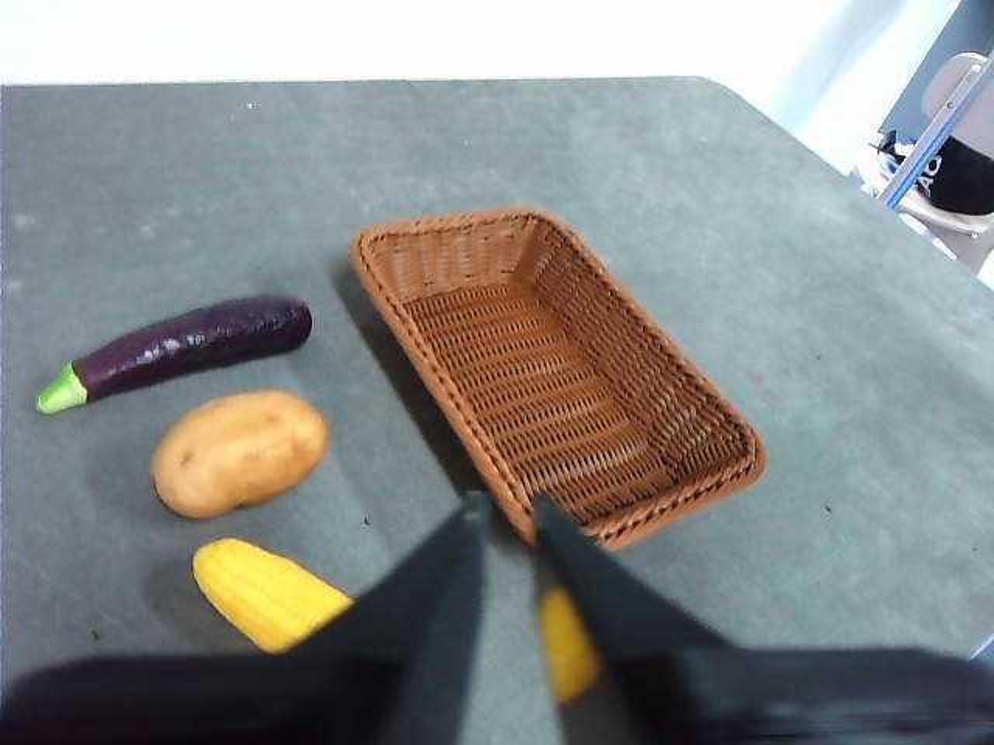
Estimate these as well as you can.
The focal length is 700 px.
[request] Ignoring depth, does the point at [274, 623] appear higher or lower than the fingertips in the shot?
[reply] lower
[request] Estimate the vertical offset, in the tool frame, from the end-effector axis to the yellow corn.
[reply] down 5.8 inches
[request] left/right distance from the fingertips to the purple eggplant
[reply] left 7.9 inches
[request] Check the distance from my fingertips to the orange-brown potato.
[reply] 11.1 inches
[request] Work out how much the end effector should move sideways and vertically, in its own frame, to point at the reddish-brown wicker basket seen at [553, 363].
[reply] right 1.4 inches, then down 4.5 inches
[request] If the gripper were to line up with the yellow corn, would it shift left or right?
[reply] left
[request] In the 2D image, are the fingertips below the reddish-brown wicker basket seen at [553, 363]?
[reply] yes
